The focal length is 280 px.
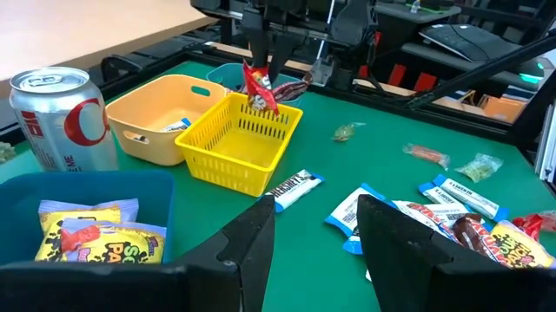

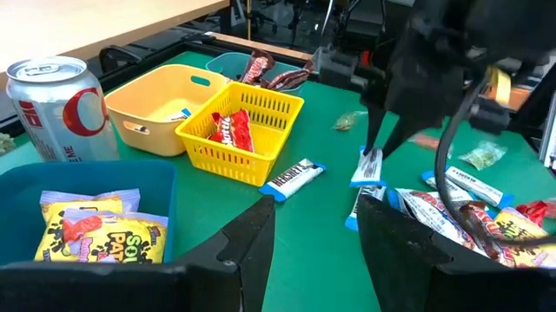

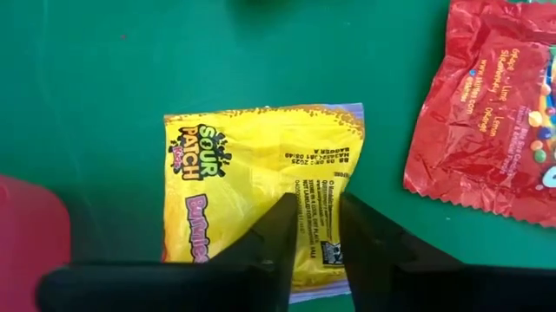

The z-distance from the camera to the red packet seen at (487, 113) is 0.099m.
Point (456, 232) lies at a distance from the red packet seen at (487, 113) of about 0.045m.
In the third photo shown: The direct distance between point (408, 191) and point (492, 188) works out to 0.029m.
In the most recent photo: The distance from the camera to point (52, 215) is 0.103m.
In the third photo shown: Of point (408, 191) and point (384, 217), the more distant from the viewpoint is point (408, 191).
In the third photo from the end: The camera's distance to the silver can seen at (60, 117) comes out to 0.229m.
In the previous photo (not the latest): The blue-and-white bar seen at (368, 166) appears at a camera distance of 0.307m.
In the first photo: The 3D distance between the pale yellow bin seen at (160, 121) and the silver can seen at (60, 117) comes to 0.193m.
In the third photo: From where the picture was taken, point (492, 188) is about 0.101m away.
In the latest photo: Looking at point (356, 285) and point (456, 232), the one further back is point (456, 232).
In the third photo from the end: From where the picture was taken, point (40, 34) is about 0.588m away.
